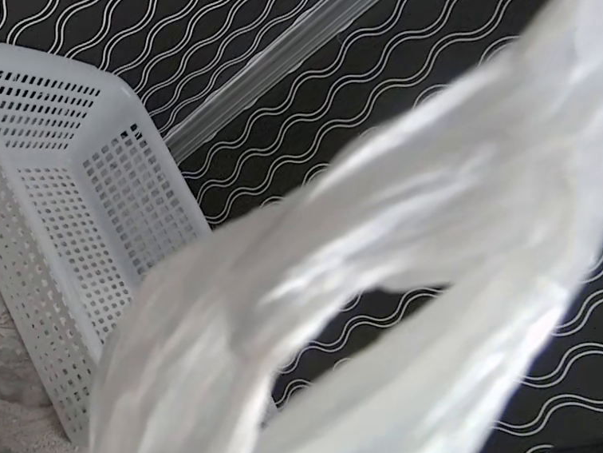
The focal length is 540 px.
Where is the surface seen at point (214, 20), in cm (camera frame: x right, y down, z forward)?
(-11.7, -24.6, 72.5)

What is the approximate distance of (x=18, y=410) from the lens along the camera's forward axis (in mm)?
371

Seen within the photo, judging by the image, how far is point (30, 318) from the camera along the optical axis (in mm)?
388

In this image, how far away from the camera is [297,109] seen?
85.9 cm

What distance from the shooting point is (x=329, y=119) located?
2.754ft

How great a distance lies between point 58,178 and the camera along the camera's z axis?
0.563 m

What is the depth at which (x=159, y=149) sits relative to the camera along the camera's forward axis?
59.4cm

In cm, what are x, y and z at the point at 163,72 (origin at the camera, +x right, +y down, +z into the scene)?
(-19.0, -19.9, 74.4)

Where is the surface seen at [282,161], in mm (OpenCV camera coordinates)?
(-37, -90, 859)

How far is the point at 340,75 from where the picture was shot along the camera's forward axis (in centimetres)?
84.4

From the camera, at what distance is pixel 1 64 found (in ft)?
1.360

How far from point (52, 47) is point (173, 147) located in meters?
0.332

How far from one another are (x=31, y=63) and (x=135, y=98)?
0.156m

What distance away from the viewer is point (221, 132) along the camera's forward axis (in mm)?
906

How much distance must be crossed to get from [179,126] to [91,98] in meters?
0.333
